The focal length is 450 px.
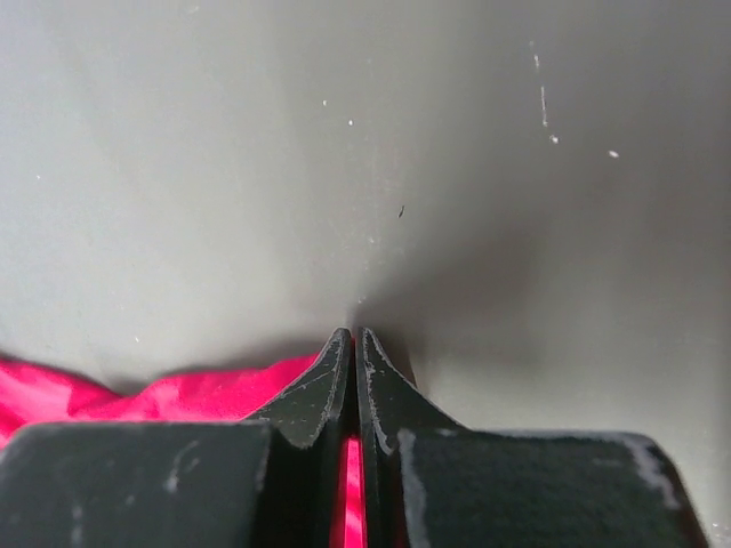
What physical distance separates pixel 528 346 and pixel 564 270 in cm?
2.5

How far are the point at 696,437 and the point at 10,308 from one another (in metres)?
0.357

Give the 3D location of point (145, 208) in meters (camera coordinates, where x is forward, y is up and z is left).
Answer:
(0.171, 0.027, 0.085)

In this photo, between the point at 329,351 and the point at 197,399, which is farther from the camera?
the point at 197,399

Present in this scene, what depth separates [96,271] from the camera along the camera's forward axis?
21.1 centimetres

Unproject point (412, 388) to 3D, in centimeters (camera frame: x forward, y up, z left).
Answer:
(9.4, -2.3, -1.0)

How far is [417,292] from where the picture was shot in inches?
5.14

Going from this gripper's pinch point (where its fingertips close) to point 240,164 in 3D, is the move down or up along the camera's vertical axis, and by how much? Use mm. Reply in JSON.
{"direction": "up", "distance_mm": 55}

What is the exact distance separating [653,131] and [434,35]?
0.049m

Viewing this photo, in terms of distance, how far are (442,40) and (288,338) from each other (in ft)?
0.368

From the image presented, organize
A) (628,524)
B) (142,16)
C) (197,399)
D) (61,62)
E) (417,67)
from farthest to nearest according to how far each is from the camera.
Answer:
(197,399), (61,62), (142,16), (417,67), (628,524)

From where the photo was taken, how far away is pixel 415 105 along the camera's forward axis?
106mm

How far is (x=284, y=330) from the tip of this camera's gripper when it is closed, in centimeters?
3.1

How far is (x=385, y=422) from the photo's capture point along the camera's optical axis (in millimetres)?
75

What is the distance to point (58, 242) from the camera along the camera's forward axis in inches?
8.47

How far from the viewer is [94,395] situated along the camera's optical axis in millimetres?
263

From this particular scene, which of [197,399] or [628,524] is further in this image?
[197,399]

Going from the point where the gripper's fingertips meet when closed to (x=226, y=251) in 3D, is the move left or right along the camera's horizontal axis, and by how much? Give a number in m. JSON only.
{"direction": "left", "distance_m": 0.046}

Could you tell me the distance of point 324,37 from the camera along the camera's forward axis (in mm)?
108

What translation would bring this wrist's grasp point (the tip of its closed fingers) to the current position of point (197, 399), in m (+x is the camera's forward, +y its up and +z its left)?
(0.045, -0.033, 0.070)

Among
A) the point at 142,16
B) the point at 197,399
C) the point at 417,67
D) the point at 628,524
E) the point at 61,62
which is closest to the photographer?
the point at 628,524

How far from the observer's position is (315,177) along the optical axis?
0.422 feet

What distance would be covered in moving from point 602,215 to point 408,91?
5.2 centimetres

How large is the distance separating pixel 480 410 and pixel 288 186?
91 millimetres

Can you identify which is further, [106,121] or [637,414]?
[106,121]

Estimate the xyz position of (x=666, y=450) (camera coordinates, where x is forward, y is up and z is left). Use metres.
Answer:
(0.117, -0.046, -0.080)

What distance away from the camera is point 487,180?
0.349ft
